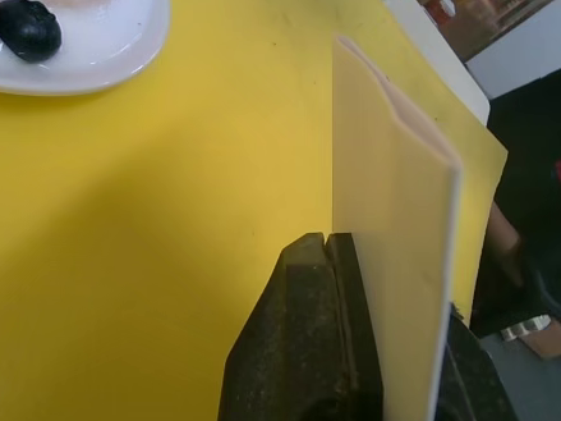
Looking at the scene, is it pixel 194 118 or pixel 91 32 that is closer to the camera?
pixel 91 32

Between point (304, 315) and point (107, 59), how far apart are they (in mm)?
85

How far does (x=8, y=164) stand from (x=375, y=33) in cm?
27.9

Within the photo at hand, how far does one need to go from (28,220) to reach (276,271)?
0.058m

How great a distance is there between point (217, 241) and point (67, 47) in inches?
2.31

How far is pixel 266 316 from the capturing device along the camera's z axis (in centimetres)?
6.8

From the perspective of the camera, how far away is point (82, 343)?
0.099 meters

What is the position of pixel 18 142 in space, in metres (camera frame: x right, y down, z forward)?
(-0.057, -0.015, 0.111)

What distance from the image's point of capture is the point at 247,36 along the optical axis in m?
0.205

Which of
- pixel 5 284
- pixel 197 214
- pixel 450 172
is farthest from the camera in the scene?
pixel 197 214

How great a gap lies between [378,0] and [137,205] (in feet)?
1.059

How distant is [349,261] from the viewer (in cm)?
7.2

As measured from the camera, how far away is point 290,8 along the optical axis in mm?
249

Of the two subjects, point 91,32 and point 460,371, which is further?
point 91,32

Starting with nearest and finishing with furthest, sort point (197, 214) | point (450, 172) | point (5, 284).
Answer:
1. point (450, 172)
2. point (5, 284)
3. point (197, 214)

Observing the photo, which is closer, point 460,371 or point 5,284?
point 460,371

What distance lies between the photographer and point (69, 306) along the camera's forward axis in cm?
10.1

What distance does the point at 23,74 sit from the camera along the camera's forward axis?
101 millimetres

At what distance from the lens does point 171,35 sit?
165 mm

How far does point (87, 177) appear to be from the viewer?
0.119 metres

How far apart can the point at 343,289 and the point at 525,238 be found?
870mm

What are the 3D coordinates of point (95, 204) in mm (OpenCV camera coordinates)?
(-42, -1, 117)

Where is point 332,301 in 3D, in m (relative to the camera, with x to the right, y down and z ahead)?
(0.007, 0.012, 0.066)
